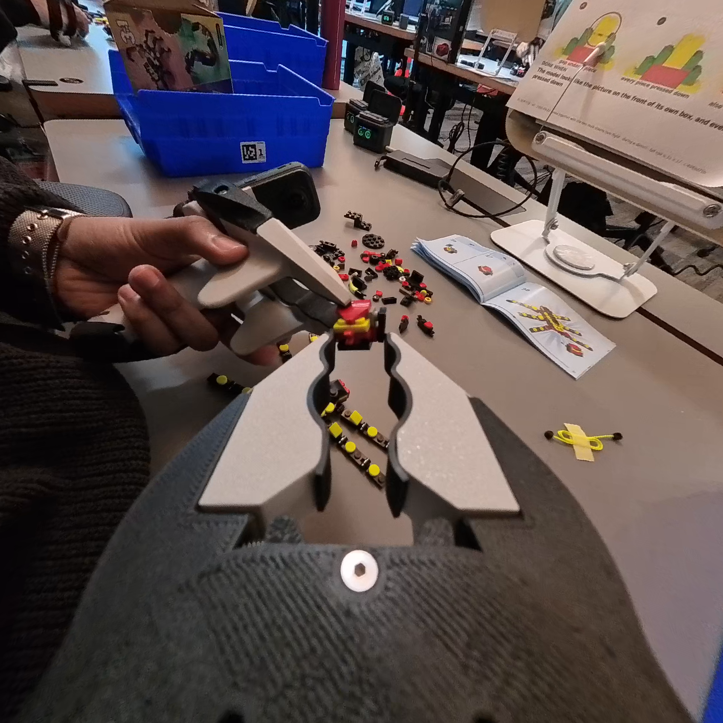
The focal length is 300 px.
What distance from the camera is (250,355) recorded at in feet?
0.627

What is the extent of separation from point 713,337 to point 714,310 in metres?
0.084

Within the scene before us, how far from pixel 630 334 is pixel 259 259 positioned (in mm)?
454

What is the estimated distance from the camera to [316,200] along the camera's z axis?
25.8 centimetres

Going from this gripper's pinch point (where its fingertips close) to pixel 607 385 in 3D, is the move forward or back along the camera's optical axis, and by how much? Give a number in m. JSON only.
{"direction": "forward", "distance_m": 0.168}

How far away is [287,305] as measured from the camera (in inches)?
7.57

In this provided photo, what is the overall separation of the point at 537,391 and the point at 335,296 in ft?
0.820

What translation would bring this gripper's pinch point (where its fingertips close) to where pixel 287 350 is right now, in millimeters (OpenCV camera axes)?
(-68, 4, 124)

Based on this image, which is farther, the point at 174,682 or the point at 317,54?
the point at 317,54

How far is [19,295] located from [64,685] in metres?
0.230

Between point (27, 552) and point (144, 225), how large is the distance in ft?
0.545

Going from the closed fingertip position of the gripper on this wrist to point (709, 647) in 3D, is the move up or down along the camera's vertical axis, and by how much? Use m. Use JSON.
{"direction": "down", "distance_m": 0.192}

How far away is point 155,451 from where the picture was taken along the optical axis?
212mm

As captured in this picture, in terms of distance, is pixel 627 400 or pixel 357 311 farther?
pixel 627 400

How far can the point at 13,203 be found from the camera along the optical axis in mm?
177

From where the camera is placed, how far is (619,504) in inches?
9.42

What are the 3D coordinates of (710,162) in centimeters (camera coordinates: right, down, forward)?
(32.9, -18.8, 28.6)

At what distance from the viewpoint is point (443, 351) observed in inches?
12.49

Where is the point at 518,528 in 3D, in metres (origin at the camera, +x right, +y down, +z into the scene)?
(0.031, 0.033, 0.060)

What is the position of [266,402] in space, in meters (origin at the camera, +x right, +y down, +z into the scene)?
(-0.028, 0.012, 0.091)

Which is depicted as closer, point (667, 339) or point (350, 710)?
point (350, 710)

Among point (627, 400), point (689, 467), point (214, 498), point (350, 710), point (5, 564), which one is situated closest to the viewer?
point (350, 710)

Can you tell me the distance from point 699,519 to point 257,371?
14.93 inches

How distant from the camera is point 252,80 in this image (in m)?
0.575

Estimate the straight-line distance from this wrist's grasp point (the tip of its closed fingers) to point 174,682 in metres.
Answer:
0.129

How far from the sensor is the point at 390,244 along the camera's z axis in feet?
1.423

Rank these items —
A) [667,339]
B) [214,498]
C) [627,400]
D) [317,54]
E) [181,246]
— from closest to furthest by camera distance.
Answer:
[214,498] → [181,246] → [627,400] → [667,339] → [317,54]
